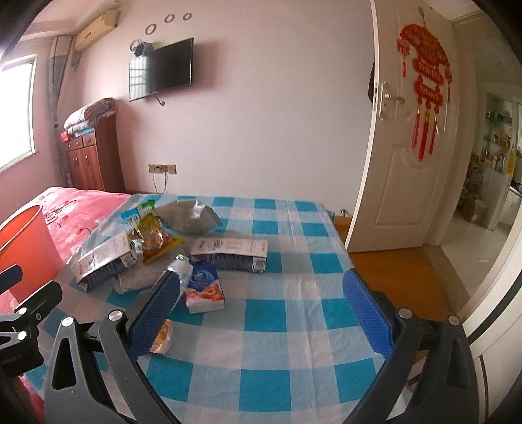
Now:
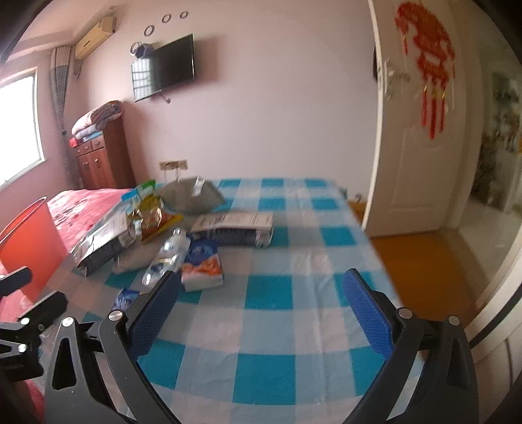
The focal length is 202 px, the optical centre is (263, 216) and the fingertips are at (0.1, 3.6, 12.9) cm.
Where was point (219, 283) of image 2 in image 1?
[221, 307]
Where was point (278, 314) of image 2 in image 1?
[274, 335]
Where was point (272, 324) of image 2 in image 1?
[269, 344]
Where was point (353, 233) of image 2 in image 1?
[339, 261]
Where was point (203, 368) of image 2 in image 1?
[211, 382]
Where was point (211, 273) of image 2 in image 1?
[214, 299]
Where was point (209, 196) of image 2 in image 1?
[208, 220]
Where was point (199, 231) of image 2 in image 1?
[198, 255]
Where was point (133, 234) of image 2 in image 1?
[135, 254]
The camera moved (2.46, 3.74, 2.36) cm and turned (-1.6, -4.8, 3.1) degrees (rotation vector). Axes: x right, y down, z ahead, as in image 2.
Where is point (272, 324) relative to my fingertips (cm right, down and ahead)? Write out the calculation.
In image 1: (269, 344)
Lens distortion: too large to triangulate
Estimated depth ≈ 19.7 cm
Right of the camera ≈ 1.0 cm
Down from the camera ≈ 11.8 cm
From the fingertips = (right, down, depth) - fingertips = (1.0, 11.8, 19.7) - (0.1, 3.6, 12.9) = (0.9, 8.2, 6.8) cm
Between the fingers? no
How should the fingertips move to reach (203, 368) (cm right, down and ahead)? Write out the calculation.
In image 1: (211, 382)
Lens distortion: noticeable, but triangulation still works here
With the camera's turn undone = (211, 382) rotated by (1.6, 4.8, -3.1) degrees = (238, 372)
Disparity in x = 238 - 203 = 35 px
Pixels from centre = 238 - 263 = -25 px
Depth = (focal length · move right - pixels from centre · move ahead) / disparity = (202 · 2.46 - (-25) · 2.36) / 35 = (496.92 - (-59)) / 35 = 555.92 / 35 = 15.9 cm
Right of the camera ≈ -6.2 cm
Down from the camera ≈ 15.9 cm
From the fingertips = (right, down, depth) - fingertips = (-6.2, 15.9, 15.9) - (0.1, 3.6, 12.9) = (-6.3, 12.3, 3.0) cm
Between the fingers? no
